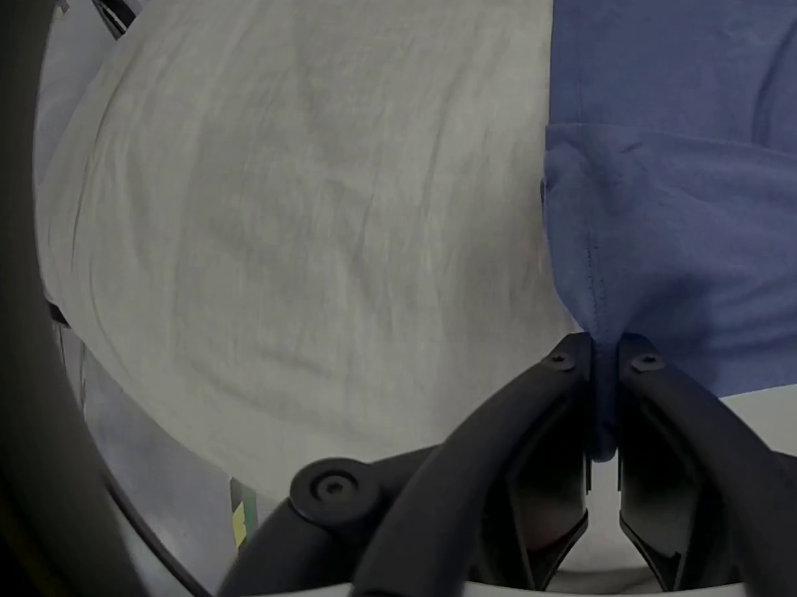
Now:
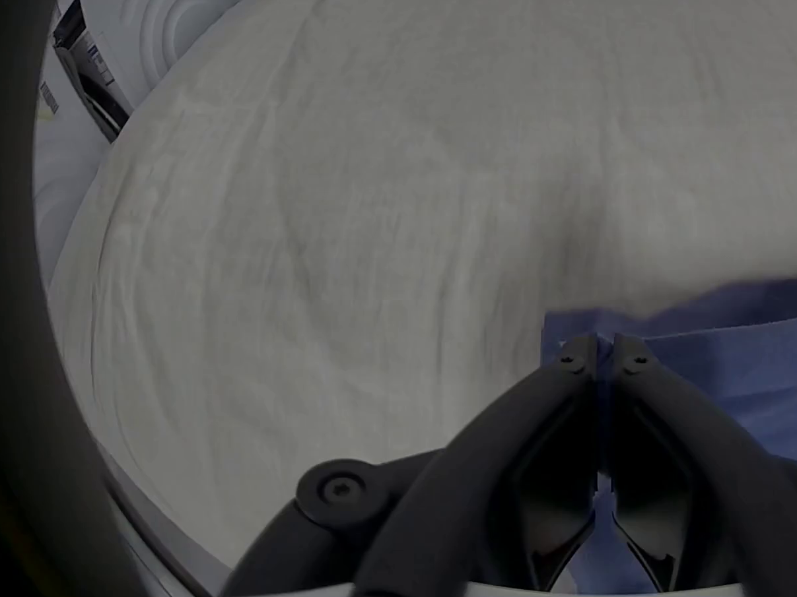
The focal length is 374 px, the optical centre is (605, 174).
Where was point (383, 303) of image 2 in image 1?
[385, 107]
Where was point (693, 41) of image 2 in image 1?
out of view
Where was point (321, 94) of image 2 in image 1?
out of view
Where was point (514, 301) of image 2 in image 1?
[518, 104]
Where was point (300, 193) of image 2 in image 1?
[315, 29]
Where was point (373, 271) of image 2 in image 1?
[380, 82]
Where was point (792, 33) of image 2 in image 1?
out of view
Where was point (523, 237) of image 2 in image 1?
[534, 55]
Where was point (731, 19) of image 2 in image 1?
out of view
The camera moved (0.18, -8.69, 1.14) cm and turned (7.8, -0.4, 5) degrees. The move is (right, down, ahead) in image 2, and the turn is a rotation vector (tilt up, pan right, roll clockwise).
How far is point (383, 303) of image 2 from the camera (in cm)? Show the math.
Same point in image 1: (385, 107)
Lens distortion: too large to triangulate
Depth ~ 21.0 cm
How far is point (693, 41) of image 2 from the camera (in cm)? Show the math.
Same point in image 1: out of view, so can't triangulate
Depth ~ 40.8 cm
